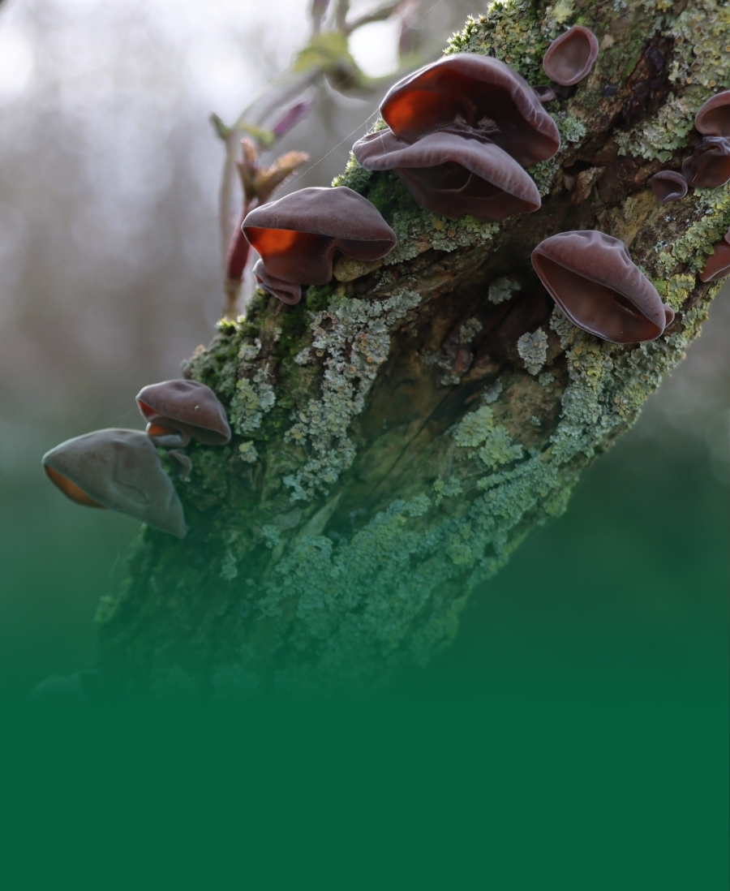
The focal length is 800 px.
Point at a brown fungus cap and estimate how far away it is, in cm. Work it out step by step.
Location: (453, 173)
Opposite edges: (354, 144), (539, 200)
Size in the image = sqrt((539 - 354)**2 + (200 - 144)**2) = 193 px
Physical size ~ 5.3 cm
Depth = focal length * physical size / size in the image = 800 * 5.3 / 193 = 22.0 cm
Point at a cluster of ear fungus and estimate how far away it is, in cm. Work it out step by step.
Location: (463, 138)
Opposite edges: (358, 139), (554, 152)
Size in the image = sqrt((554 - 358)**2 + (152 - 139)**2) = 196 px
Physical size ~ 5.3 cm
Depth = focal length * physical size / size in the image = 800 * 5.3 / 196 = 21.6 cm
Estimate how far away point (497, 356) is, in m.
0.251
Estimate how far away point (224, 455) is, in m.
0.270
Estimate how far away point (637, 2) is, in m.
0.211
